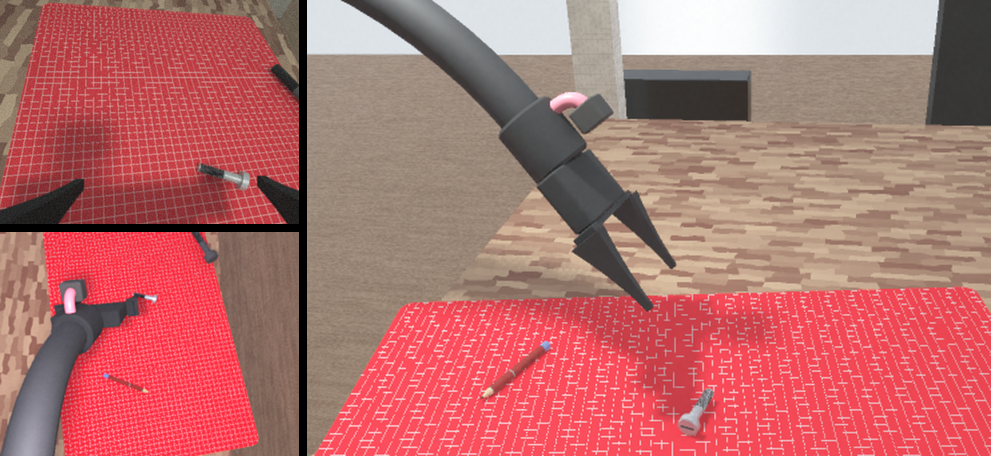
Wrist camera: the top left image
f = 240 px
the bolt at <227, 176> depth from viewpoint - 246 mm
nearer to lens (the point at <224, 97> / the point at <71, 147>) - The point at <71, 147>
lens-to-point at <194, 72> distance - 348 mm
